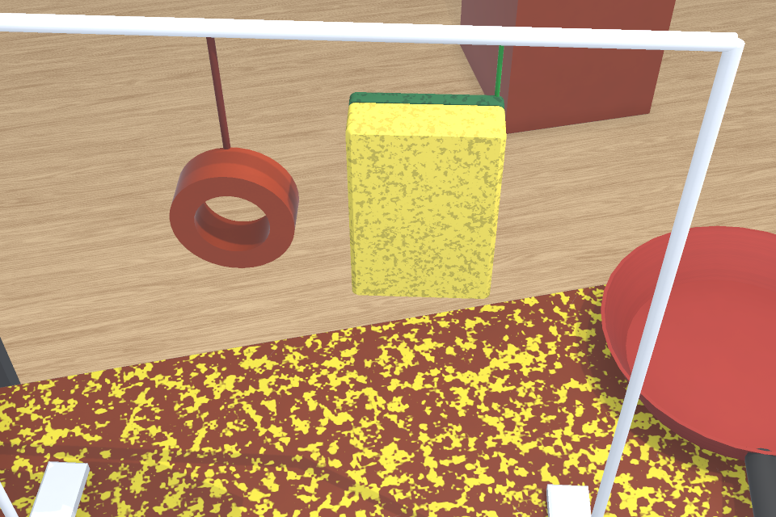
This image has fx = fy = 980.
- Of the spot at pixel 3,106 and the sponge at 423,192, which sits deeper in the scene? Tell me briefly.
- The farther one is the spot at pixel 3,106.
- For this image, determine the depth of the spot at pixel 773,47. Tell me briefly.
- I'd say 105.0 in.
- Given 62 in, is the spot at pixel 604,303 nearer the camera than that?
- Yes.
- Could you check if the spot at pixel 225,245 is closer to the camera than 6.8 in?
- No.
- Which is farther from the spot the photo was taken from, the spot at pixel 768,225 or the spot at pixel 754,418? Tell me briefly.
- The spot at pixel 768,225, I'd say.
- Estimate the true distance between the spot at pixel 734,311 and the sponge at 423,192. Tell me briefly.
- roughly 21.6 in
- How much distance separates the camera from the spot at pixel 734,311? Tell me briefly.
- 33.4 in from the camera.
